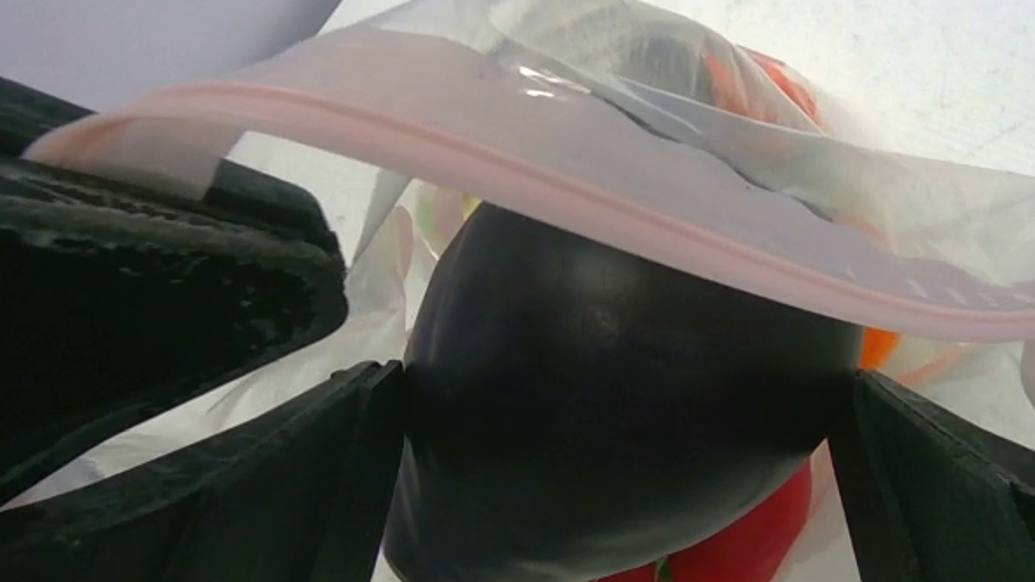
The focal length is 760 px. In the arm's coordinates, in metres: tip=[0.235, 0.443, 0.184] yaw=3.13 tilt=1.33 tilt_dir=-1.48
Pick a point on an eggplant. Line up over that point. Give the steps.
Eggplant: at (628, 390)
Spot straight below the gripper: (615, 381)
Gap right in the image: about 0.015 m
Gap up in the image: about -0.012 m
Image right, in the arm's axes = (cos(yaw), sin(yaw)) = (cos(3.13), sin(3.13)) = (-1.000, 0.012)
Image up, in the arm's axes = (-sin(yaw), cos(yaw)) = (-0.012, -1.000)
Move = gap right * image right + gap up * image up = 0.015 * (-1.000, 0.012) + (-0.012) * (-0.012, -1.000) = (-0.015, 0.012) m
Goal = tip + move = (0.235, 0.443) + (-0.015, 0.012) = (0.220, 0.455) m
Distance to move = sqrt((-0.015)^2 + 0.012^2) = 0.019 m
Lined up before the move (within 0.02 m)? 0.019 < 0.02, so yes
